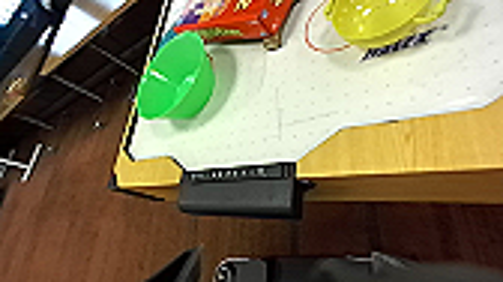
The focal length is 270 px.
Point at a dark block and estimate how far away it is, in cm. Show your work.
Pixel: (235, 187)
Edges: (241, 166), (241, 214)
Apparent span = 214 - 166 = 48 px
Actual span ~ 7.2 cm
Depth = focal length * actual span / apparent span = 270 * 7.2 / 48 = 40.5 cm
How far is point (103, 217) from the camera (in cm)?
217.9
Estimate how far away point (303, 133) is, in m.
0.40
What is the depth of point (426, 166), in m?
0.28
